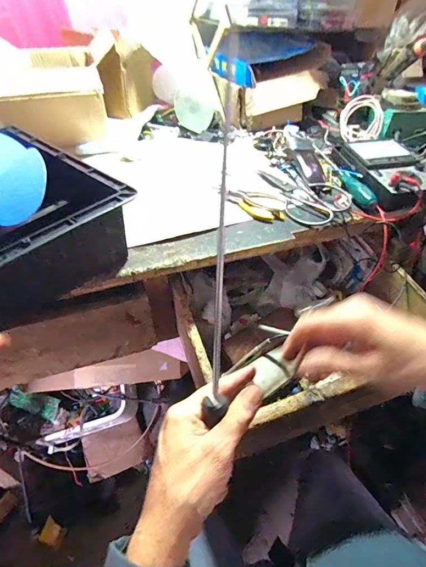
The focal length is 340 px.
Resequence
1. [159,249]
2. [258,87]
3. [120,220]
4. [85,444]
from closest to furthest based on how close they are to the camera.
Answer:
1. [120,220]
2. [159,249]
3. [258,87]
4. [85,444]

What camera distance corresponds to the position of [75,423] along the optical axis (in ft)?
2.745

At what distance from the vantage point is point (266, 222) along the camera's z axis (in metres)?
0.542

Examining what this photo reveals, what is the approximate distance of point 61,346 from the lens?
1.728ft

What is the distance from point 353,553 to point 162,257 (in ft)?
1.639

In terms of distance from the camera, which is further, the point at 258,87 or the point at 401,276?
the point at 258,87

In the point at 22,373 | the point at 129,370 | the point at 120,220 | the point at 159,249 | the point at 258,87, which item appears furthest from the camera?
the point at 129,370

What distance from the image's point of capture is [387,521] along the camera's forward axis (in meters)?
0.520

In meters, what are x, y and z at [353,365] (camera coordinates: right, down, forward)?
(0.121, 0.070, 0.290)

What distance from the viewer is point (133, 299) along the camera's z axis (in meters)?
0.515

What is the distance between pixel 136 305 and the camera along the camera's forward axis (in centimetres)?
52.4

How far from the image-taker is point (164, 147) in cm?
70.0

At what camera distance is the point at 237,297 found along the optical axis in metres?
0.624

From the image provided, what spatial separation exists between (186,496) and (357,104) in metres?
0.790

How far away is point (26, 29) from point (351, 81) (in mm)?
701

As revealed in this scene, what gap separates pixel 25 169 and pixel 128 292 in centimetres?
20.6

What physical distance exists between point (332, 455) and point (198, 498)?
1.445ft

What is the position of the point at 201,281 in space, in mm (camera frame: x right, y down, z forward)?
(-20, -3, 576)

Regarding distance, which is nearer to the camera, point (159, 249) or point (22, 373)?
point (159, 249)

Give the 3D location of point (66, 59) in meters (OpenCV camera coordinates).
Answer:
(-0.296, -0.454, 0.687)

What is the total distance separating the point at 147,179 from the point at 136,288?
0.257 meters

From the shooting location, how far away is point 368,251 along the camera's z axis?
0.624m
